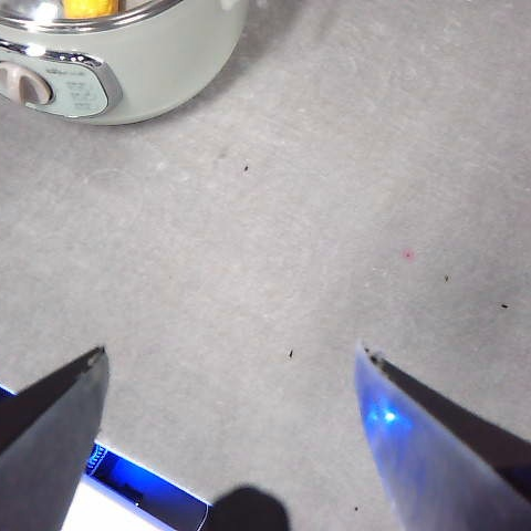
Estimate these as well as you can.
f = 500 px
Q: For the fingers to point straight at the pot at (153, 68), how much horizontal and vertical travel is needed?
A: Left 2.5 inches; up 2.9 inches
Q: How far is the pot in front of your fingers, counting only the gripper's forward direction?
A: About 11.2 inches
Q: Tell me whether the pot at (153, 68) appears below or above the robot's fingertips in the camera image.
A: Above
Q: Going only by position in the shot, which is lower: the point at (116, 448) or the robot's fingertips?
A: The point at (116, 448)
